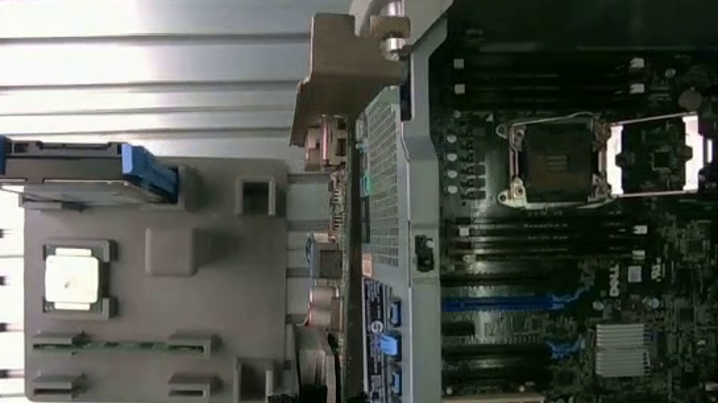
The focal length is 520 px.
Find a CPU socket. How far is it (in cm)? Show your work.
Location: (557, 160)
Edge pixels: (511, 163), (605, 161)
Span in the image = √((605 − 511)² + (163 − 161)²) = 94 px
True span ≈ 7.9 cm
Depth = focal length × true span / span in the image = 520 × 7.9 / 94 = 43.7 cm
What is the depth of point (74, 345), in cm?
41.5
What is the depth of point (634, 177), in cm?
43.2
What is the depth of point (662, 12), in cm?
35.5
